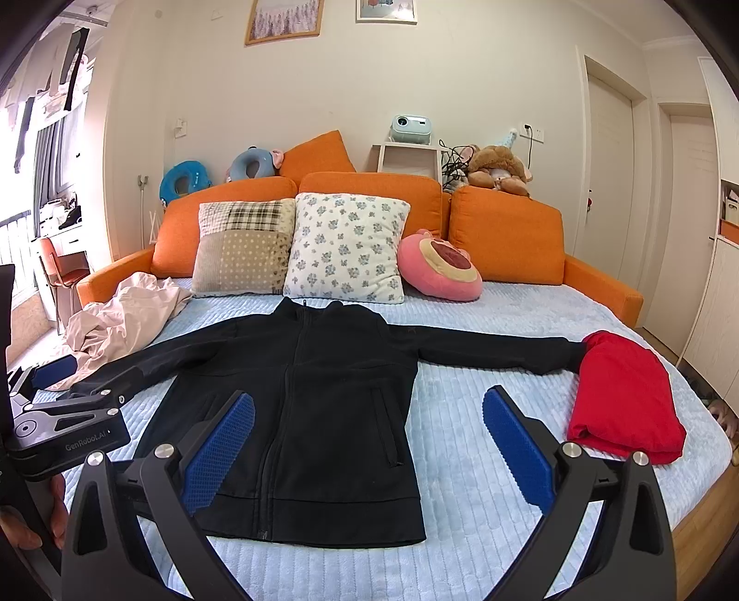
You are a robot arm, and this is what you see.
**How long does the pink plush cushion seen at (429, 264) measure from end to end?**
33.4cm

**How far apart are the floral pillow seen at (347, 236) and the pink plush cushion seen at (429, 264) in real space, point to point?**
28.5cm

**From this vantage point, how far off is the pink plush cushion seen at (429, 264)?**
92.2cm

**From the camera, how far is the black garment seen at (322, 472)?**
33.1cm

